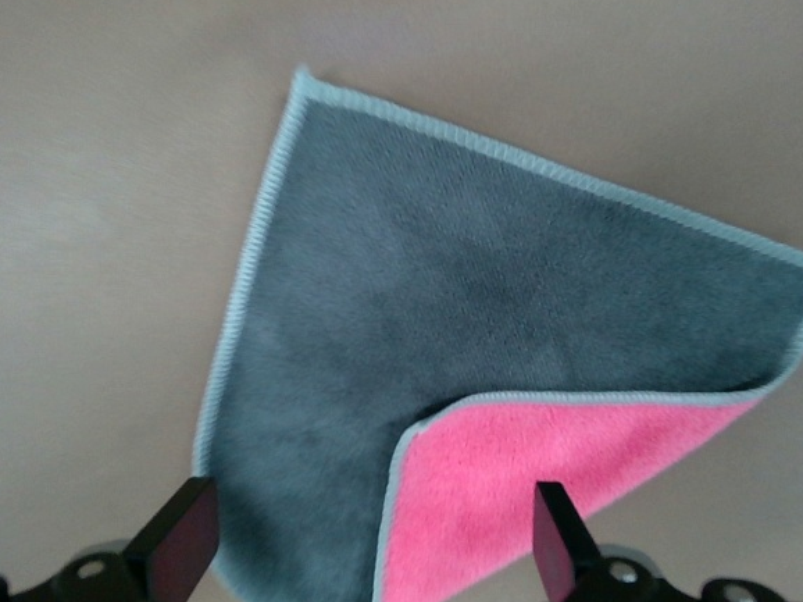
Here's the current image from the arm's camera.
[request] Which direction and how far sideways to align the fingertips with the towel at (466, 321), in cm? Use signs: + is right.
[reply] +3.2
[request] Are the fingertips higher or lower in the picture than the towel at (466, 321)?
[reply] Lower
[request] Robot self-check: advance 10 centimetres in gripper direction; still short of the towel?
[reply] No
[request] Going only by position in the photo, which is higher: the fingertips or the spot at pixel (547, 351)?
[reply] The spot at pixel (547, 351)
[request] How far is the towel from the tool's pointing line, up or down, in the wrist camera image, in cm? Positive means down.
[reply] -4.2
